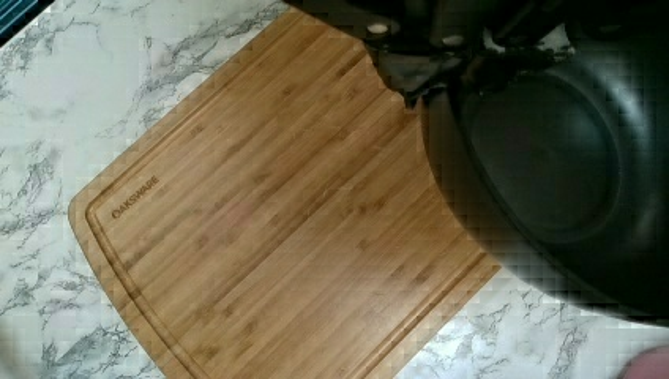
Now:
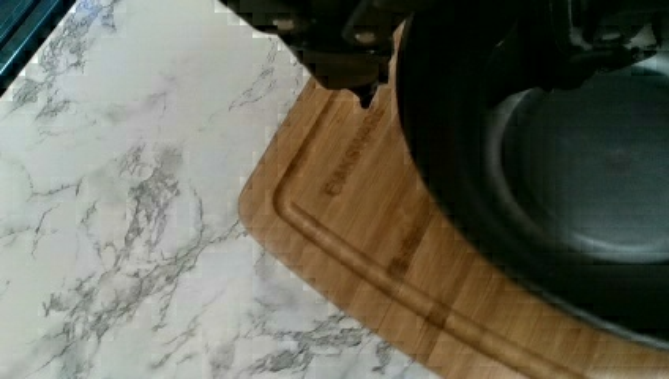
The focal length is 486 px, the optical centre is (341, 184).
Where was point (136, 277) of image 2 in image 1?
[17, 217]
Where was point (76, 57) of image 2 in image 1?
[23, 63]
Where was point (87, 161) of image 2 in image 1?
[11, 138]
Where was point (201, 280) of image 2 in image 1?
[47, 231]
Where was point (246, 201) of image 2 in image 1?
[73, 203]
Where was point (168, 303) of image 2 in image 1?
[28, 237]
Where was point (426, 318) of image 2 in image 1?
[129, 292]
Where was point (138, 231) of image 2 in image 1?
[25, 192]
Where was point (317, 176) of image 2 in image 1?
[112, 203]
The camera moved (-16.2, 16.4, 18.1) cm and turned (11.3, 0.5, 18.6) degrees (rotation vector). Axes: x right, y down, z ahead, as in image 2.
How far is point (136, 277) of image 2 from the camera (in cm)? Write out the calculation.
Match in image 1: (17, 217)
Lens distortion: small
Corrected for the turn = (17, 217) rotated by (-11.3, -0.5, -18.6) degrees = (38, 426)
Shift in y = 426 − 277 = 149 px
Pixels from centre = 426 − 184 = 242 px
Depth = (focal length × move down − pixels from centre × move ahead) / shift = (486 × 16.4 − 242 × 18.1) / 149 = (7970.4 − 4380.2) / 149 = 3590.2 / 149 = 24.1 cm
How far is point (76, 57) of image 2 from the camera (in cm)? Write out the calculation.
Match in image 1: (23, 63)
Lens distortion: small
Corrected for the turn = (23, 63) rotated by (-11.3, -0.5, -18.6) degrees = (13, 266)
Shift in y = 266 − 57 = 209 px
Pixels from centre = 266 − 184 = 82 px
Depth = (focal length × move down − pixels from centre × move ahead) / shift = (486 × 16.4 − 82 × 18.1) / 209 = (7970.4 − 1484.2) / 209 = 6486.2 / 209 = 31.0 cm
